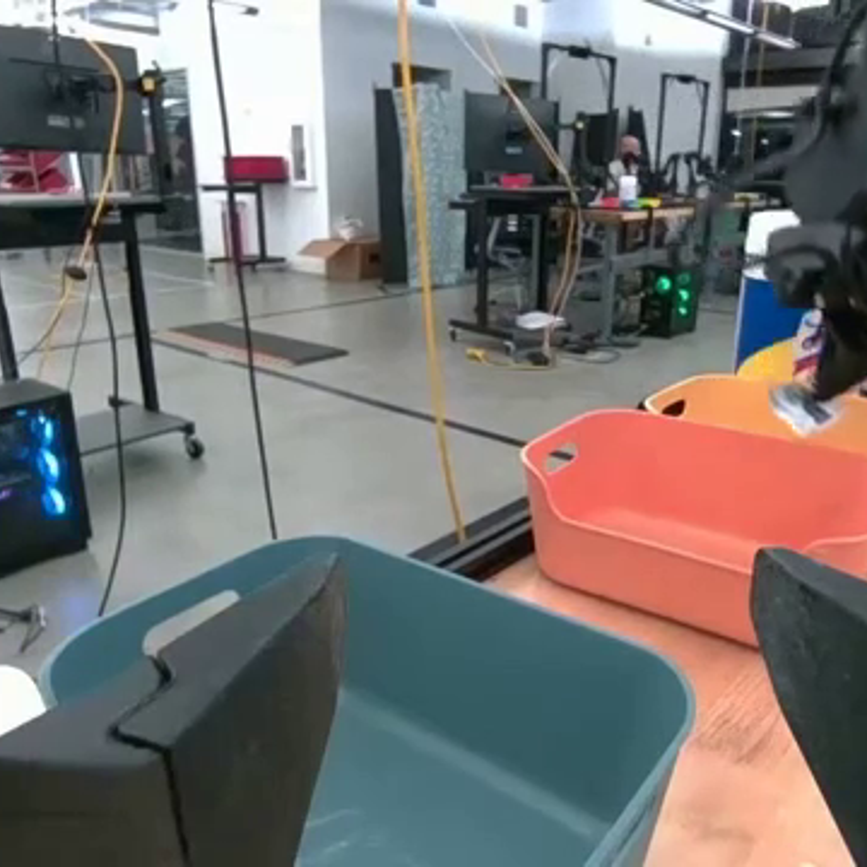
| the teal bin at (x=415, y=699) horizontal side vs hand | left |
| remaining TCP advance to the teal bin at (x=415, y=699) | 7.5 in |
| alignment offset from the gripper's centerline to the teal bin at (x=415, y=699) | left: 1.4 in; down: 6.8 in |
